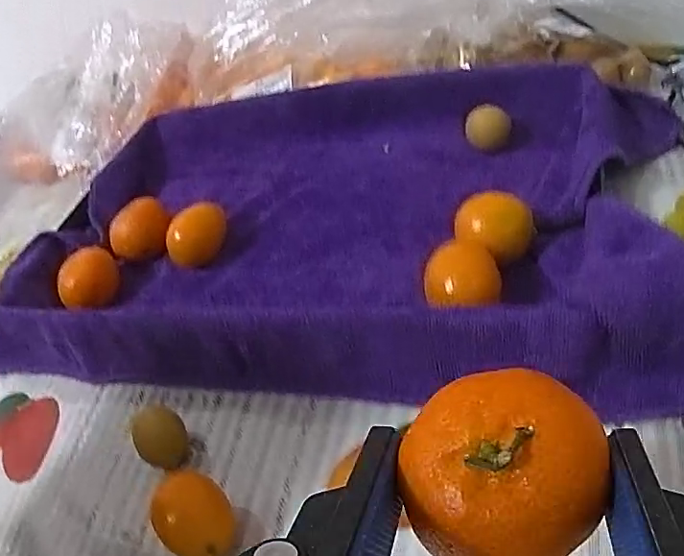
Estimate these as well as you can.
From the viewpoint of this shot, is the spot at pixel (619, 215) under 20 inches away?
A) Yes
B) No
A) Yes

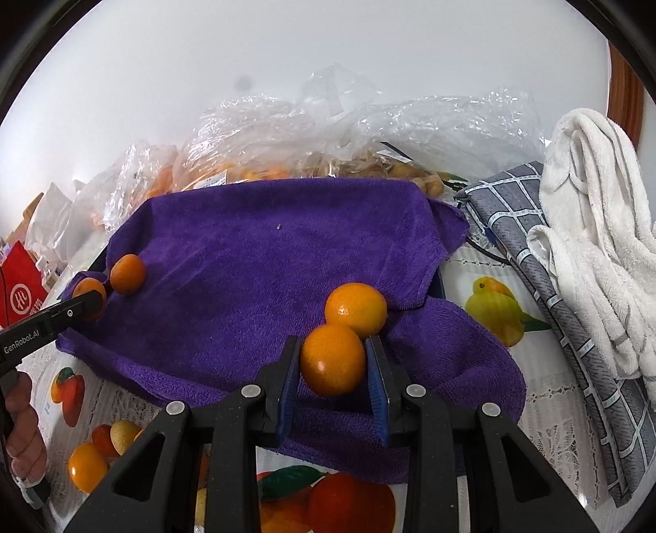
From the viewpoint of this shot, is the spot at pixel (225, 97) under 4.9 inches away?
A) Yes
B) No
B) No

